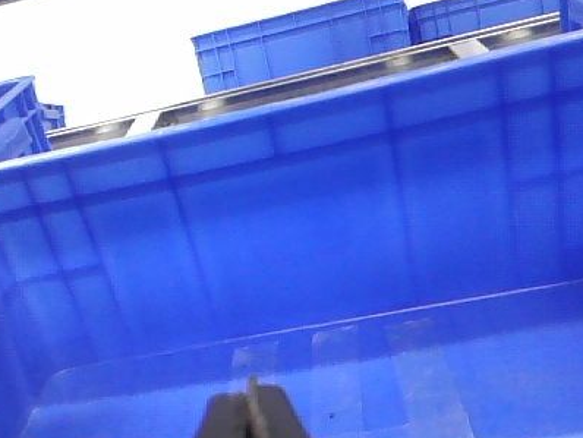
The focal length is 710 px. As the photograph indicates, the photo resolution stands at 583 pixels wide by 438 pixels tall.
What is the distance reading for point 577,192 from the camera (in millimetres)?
441

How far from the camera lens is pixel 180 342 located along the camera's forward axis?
1.605ft

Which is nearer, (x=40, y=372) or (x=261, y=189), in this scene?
(x=261, y=189)

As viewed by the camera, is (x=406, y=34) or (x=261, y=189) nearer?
(x=261, y=189)

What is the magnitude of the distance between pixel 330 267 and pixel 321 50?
90.1 centimetres

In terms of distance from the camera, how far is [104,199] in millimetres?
450

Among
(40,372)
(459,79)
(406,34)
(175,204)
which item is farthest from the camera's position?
(406,34)

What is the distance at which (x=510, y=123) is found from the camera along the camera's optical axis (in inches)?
16.77

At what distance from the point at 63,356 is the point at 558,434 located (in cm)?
32.0

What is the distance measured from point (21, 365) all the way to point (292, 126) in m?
0.239

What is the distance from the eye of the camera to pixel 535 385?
390mm

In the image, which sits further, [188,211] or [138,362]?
[138,362]

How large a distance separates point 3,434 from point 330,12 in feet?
3.351

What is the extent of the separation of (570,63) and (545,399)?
0.183 metres

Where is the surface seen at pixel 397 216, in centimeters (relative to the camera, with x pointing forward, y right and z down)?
(44.9, 6.5, -0.2)

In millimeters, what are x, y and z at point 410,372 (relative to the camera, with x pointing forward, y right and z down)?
(419, 69, 89)

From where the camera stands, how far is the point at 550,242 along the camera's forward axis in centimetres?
45.4

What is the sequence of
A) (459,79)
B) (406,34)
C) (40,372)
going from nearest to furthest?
(459,79), (40,372), (406,34)

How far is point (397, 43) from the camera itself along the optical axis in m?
1.295

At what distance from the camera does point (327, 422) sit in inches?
15.64

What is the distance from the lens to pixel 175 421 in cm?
42.6

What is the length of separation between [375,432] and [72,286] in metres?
0.224

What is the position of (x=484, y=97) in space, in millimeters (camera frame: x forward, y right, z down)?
(420, 109, -69)
